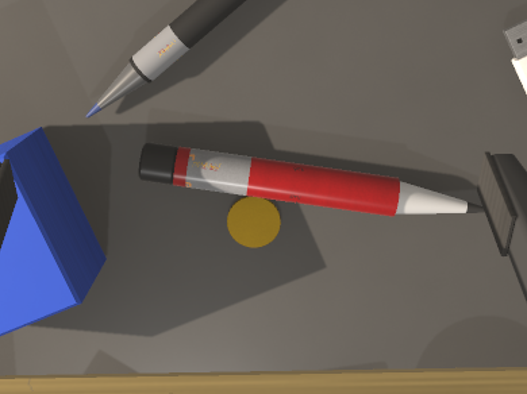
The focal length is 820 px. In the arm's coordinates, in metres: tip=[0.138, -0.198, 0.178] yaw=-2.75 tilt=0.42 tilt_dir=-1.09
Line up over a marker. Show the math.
Marker: pixel (202, 16)
Spot straight below the gripper: (260, 78)
Offset right in the image ≈ -0.021 m
Offset up in the image ≈ 0.026 m
Image right, in the arm's axes = (cos(yaw), sin(yaw)) = (cos(-2.75), sin(-2.75)) = (-0.924, -0.382)
Image up, in the arm's axes = (-sin(yaw), cos(yaw)) = (0.382, -0.924)
Move = offset right × image right + offset up × image up = -0.021 × (-0.924, -0.382) + 0.026 × (0.382, -0.924) = (0.029, -0.016) m
New position = tip + move = (0.138, -0.198) + (0.029, -0.016) = (0.167, -0.214) m
Length of the move = √(0.029² + (-0.016)²) = 0.033 m
Lined up before the move (within 0.02 m)? 0.033 ≥ 0.02, so no
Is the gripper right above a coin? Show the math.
Coin: pixel (253, 221)
Spot straight below the gripper: (260, 78)
Offset right in the image ≈ -0.003 m
Offset up in the image ≈ -0.058 m
Image right, in the arm's axes = (cos(yaw), sin(yaw)) = (cos(-2.75), sin(-2.75)) = (-0.924, -0.382)
Image up, in the arm's axes = (-sin(yaw), cos(yaw)) = (0.382, -0.924)
Move = offset right × image right + offset up × image up = -0.003 × (-0.924, -0.382) + (-0.058) × (0.382, -0.924) = (-0.019, 0.055) m
New position = tip + move = (0.138, -0.198) + (-0.019, 0.055) = (0.119, -0.143) m
Length of the move = √((-0.019)² + 0.055²) = 0.058 m
Lined up (within 0.02 m)? 0.058 ≥ 0.02, so no
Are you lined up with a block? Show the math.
Block: pixel (29, 259)
Spot straight below the gripper: (260, 78)
Offset right in the image ≈ -0.082 m
Offset up in the image ≈ -0.056 m
Image right, in the arm's axes = (cos(yaw), sin(yaw)) = (cos(-2.75), sin(-2.75)) = (-0.924, -0.382)
Image up, in the arm's axes = (-sin(yaw), cos(yaw)) = (0.382, -0.924)
Move = offset right × image right + offset up × image up = -0.082 × (-0.924, -0.382) + (-0.056) × (0.382, -0.924) = (0.054, 0.083) m
New position = tip + move = (0.138, -0.198) + (0.054, 0.083) = (0.192, -0.115) m
Length of the move = √(0.054² + 0.083²) = 0.099 m
Lined up (within 0.02 m)? 0.099 ≥ 0.02, so no
